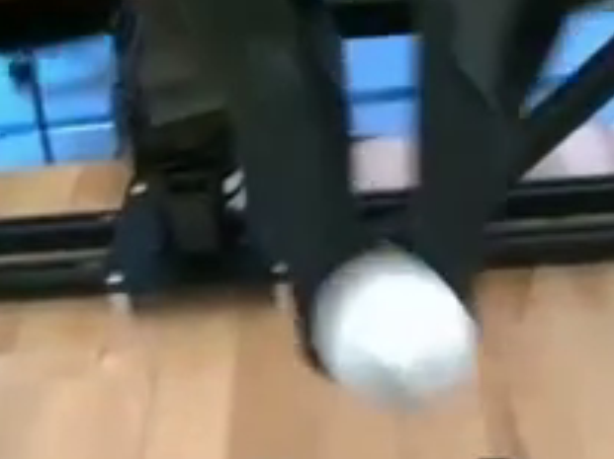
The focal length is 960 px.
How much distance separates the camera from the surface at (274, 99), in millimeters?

152 millimeters.

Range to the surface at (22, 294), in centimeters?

64.3 centimeters.

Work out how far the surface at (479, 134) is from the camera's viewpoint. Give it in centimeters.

14.2 centimeters.

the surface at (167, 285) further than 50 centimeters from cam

Yes.

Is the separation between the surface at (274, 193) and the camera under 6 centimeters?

No.

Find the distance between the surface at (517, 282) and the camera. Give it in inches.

24.2 inches.

